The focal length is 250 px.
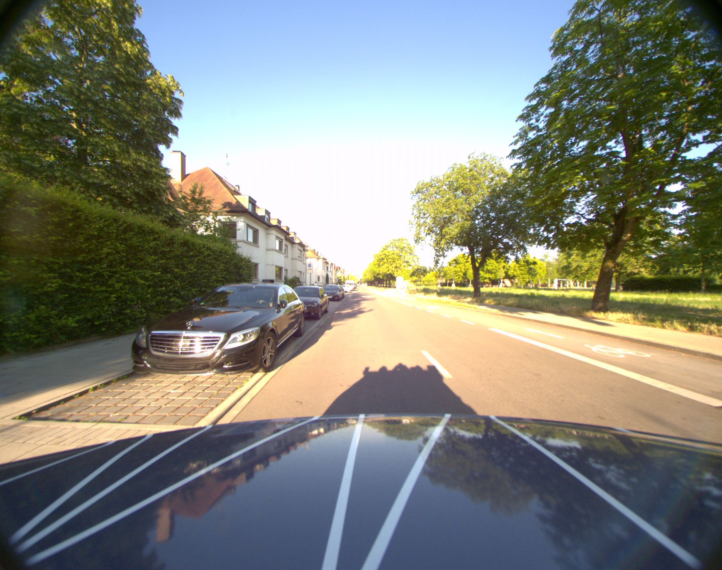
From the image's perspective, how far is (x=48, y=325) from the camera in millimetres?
4804

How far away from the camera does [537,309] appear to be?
39.9 feet

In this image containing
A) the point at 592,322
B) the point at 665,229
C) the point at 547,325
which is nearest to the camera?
the point at 547,325

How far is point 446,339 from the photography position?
277 inches

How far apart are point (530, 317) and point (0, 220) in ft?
45.9

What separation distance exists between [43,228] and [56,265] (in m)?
0.70

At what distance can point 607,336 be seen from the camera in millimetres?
6544

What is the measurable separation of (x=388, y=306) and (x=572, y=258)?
31.5 metres

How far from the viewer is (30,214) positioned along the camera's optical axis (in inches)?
173

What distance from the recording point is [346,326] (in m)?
10.0

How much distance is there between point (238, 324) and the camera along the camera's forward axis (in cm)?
429

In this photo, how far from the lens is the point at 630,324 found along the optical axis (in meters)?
7.98

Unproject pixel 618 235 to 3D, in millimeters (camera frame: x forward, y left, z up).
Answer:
(9430, -9518, 1945)

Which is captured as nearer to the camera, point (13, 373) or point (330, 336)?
point (13, 373)

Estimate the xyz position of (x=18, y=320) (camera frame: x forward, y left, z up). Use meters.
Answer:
(4.36, 5.91, -0.55)

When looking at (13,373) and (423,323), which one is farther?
(423,323)

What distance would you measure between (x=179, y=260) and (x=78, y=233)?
3212 mm

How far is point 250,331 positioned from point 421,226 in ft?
55.8

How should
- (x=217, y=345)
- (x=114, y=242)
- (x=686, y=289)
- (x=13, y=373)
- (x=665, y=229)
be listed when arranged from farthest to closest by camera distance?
(x=686, y=289)
(x=665, y=229)
(x=114, y=242)
(x=13, y=373)
(x=217, y=345)

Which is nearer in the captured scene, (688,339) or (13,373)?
(13,373)

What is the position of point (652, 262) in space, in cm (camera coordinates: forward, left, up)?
(2932, -3358, 290)

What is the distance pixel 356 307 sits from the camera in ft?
56.7

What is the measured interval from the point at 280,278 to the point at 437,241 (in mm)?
16763
